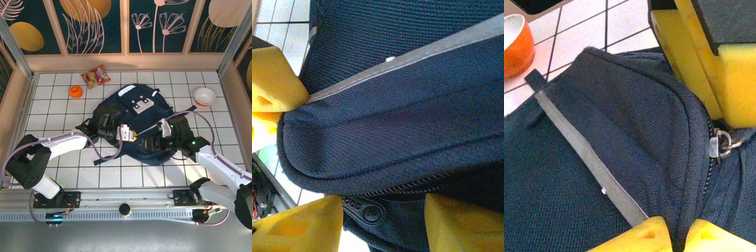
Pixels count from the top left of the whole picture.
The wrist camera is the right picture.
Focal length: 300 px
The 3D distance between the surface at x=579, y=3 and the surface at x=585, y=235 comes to 19.5 inches.
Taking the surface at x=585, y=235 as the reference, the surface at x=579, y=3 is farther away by 16.0 inches.
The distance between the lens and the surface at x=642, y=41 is 15.4 inches.
